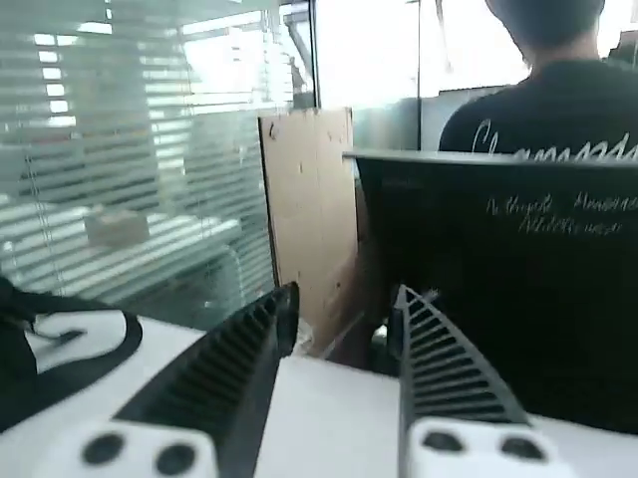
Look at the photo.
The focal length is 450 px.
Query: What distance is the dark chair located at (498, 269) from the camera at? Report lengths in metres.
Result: The estimated depth of the dark chair located at (498, 269) from the camera is 0.517m.
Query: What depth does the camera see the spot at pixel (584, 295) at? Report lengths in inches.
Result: In camera coordinates, the spot at pixel (584, 295) has a depth of 19.0in.
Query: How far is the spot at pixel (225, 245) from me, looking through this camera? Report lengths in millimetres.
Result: Measured from the camera, the spot at pixel (225, 245) is 1034mm away.
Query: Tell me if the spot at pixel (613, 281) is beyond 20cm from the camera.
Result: yes
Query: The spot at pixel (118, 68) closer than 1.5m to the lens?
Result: yes
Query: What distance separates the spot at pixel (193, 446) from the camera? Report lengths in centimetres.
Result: Seen from the camera, the spot at pixel (193, 446) lies at a depth of 7.3cm.
